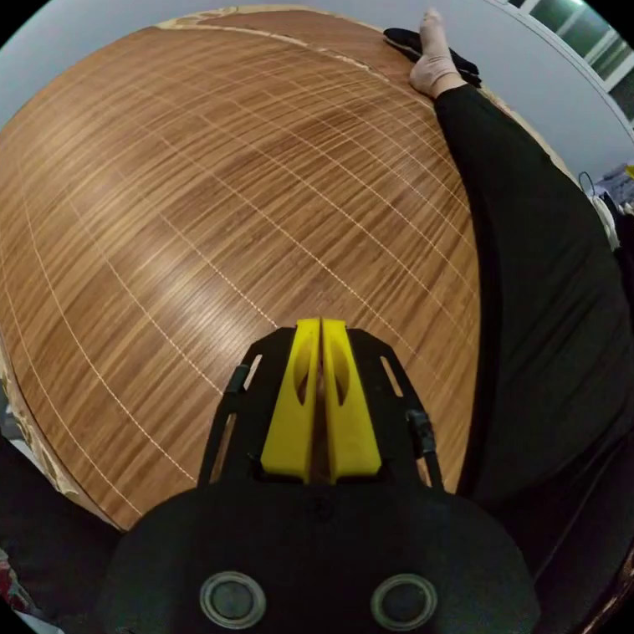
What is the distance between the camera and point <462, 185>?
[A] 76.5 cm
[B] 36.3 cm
[B]
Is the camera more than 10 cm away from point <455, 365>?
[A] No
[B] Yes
[B]
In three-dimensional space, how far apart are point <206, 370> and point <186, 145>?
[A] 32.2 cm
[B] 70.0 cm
[A]
